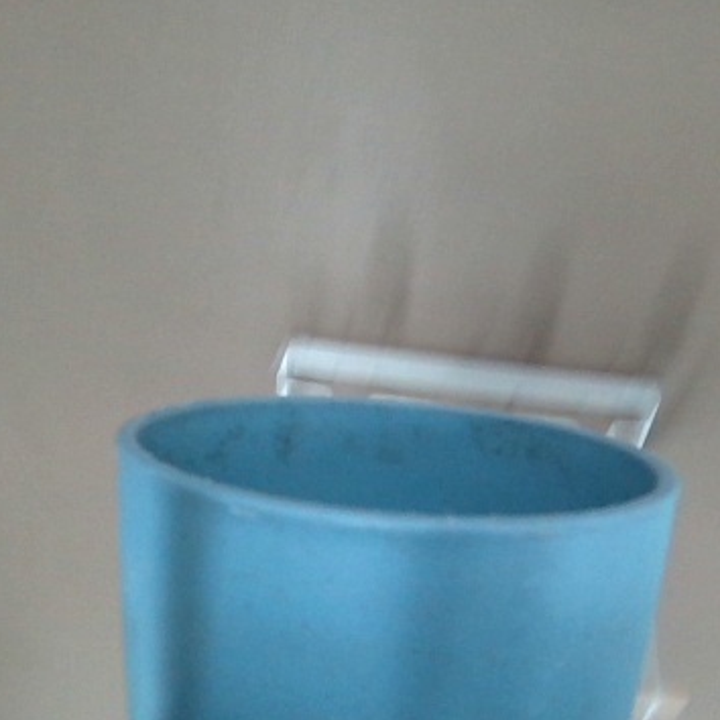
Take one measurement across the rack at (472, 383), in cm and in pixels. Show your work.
Real size ≈ 23.4 cm
Opposite edges: (277, 360), (656, 414)
Size in the image = sqrt((656 - 277)^2 + (414 - 360)^2) = 383 px
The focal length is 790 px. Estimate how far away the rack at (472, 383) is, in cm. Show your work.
Distance from the camera = focal length * real size / size in the image = 790 * 23.4 / 383 = 48.3 cm
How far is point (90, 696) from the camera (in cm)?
78.2
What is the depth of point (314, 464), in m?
0.144
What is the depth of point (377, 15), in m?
0.344
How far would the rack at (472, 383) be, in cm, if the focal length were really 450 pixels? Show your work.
Distance from the camera = focal length * real size / size in the image = 450 * 23.4 / 383 = 27.5 cm
